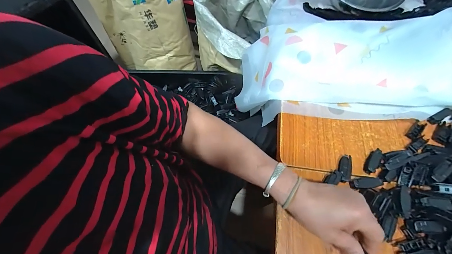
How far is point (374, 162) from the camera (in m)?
0.368
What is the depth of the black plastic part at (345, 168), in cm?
36.9
